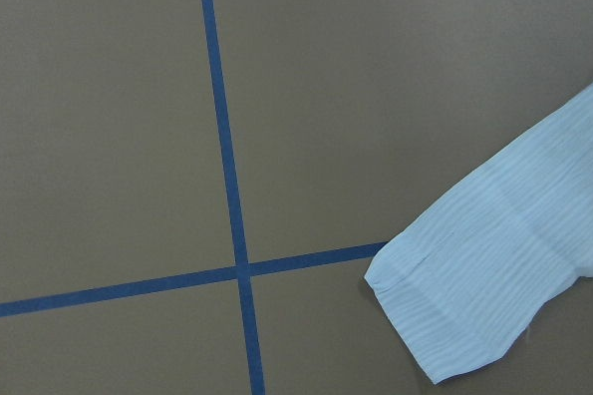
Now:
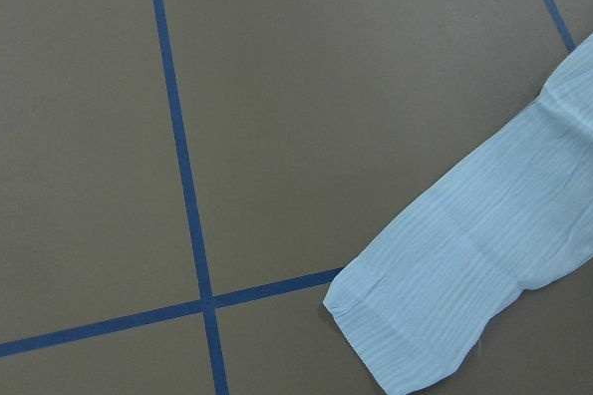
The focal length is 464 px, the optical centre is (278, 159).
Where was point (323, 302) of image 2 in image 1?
[364, 277]
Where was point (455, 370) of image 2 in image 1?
[502, 356]
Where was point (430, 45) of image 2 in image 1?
[492, 8]
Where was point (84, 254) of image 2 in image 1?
[116, 212]
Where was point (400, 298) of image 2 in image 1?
[446, 278]
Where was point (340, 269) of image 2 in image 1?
[384, 244]
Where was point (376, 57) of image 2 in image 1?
[433, 19]
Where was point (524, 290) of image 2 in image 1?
[580, 278]
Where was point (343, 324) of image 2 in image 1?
[384, 301]
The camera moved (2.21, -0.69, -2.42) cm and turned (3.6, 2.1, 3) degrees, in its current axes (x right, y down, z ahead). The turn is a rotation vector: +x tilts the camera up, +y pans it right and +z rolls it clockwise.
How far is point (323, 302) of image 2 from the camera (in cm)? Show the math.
Same point in image 1: (364, 277)
Lens distortion: small
With the camera's turn undone = (364, 277) rotated by (-3.6, -2.1, -3) degrees = (355, 303)
Disparity in x = 355 − 323 = 32 px
Pixels from centre = 355 − 278 = 77 px
Depth = (focal length × move right − pixels from centre × move ahead) / disparity = (464 × 2.21 − 77 × (-2.42)) / 32 = (1025.44 − (-186.34)) / 32 = 1211.78 / 32 = 37.9 cm
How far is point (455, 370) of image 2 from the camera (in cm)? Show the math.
Same point in image 1: (502, 356)
Lens distortion: small
With the camera's turn undone = (502, 356) rotated by (-3.6, -2.1, -3) degrees = (498, 376)
Disparity in x = 498 − 455 = 43 px
Pixels from centre = 498 − 278 = 220 px
Depth = (focal length × move right − pixels from centre × move ahead) / disparity = (464 × 2.21 − 220 × (-2.42)) / 43 = (1025.44 − (-532.4)) / 43 = 1557.84 / 43 = 36.2 cm
